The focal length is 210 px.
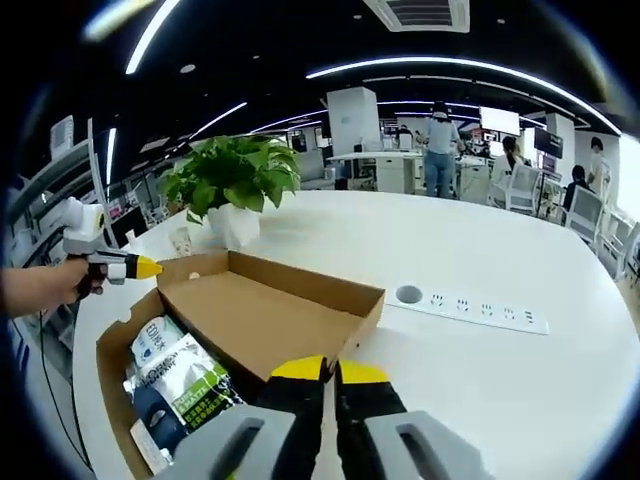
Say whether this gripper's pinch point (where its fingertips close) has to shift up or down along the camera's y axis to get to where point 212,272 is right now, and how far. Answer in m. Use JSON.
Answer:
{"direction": "up", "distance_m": 0.030}

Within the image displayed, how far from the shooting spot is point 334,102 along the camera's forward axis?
13.995 ft

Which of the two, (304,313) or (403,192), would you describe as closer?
(304,313)

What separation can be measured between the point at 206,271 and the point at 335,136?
538.0 centimetres

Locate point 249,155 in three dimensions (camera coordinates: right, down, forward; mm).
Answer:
(-177, -231, 408)

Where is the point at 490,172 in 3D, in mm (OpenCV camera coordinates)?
(2081, -1112, 1952)

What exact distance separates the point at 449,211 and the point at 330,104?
532.7 cm

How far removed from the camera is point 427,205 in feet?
2.11

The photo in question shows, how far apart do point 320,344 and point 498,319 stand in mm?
255

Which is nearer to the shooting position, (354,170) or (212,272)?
(212,272)

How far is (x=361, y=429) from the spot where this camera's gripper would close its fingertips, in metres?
0.08

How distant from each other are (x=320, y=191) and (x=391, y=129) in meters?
5.86

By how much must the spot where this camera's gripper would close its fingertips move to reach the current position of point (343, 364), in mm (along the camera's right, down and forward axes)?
(-4, -1, -30)

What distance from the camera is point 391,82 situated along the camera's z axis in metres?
3.81

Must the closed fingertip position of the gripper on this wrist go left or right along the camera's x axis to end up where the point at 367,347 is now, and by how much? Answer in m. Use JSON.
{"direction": "right", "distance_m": 0.036}

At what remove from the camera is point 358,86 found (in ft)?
12.94

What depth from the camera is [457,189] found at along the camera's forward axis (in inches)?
93.00

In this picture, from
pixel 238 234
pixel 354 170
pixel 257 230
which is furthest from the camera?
pixel 354 170

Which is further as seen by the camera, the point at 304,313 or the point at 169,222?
the point at 169,222

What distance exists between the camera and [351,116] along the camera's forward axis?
4328mm

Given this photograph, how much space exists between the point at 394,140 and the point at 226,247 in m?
5.17

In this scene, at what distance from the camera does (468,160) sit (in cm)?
224.0

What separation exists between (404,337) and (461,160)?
2975 millimetres

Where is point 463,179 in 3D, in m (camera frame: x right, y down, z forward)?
(1.788, -1.053, 2.241)

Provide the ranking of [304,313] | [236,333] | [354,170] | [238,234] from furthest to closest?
[354,170], [238,234], [304,313], [236,333]

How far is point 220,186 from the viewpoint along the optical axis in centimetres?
41.1

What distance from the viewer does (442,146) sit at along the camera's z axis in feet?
6.25
